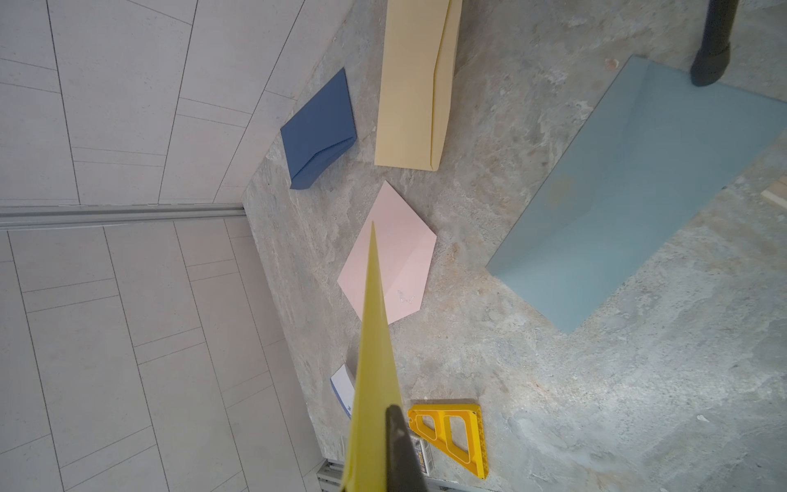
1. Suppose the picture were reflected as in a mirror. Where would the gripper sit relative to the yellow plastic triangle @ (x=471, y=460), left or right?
right
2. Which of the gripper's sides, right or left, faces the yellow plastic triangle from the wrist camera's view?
right
